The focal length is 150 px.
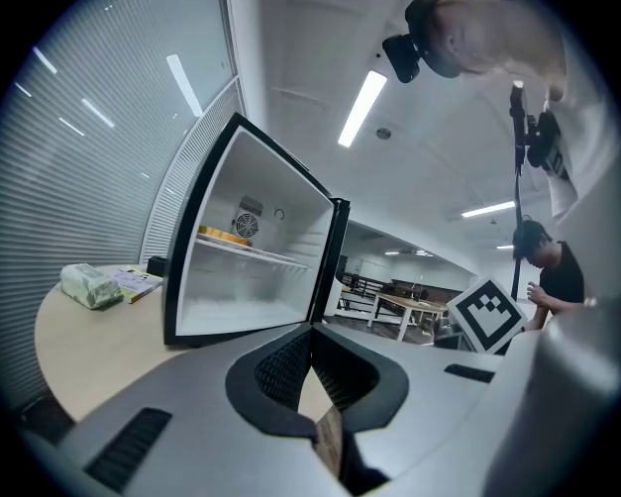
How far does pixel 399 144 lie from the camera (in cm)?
229.4

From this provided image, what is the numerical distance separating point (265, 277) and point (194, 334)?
1.216 feet

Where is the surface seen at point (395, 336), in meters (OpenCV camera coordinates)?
(1.700, 1.741, 2.497)

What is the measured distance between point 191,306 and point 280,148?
1.456 feet

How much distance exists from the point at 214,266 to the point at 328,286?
0.38m

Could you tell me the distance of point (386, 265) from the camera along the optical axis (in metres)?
4.62

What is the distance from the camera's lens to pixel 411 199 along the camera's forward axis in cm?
325.5

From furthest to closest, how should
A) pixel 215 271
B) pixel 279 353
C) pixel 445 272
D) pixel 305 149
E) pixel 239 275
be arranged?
pixel 445 272 → pixel 305 149 → pixel 239 275 → pixel 215 271 → pixel 279 353

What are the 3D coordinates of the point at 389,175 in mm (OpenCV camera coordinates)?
(1772, -1640, 2963)

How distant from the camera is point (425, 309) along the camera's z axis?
1997 millimetres

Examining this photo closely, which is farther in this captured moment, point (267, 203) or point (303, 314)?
point (267, 203)

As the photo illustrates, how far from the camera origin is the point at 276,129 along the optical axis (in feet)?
7.80

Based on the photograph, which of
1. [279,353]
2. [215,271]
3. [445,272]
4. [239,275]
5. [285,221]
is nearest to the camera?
[279,353]

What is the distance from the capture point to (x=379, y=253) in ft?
15.29

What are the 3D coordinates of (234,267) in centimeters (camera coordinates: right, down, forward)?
(-26.2, 6.6, 48.1)

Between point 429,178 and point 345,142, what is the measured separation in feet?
7.28

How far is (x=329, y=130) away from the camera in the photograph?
2361mm

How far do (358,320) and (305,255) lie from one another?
3.13m

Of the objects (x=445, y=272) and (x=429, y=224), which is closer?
(x=429, y=224)

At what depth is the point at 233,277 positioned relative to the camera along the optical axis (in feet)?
1.57

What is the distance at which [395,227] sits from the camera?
3367mm

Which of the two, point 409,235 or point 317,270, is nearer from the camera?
point 317,270

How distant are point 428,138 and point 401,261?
146.81 inches
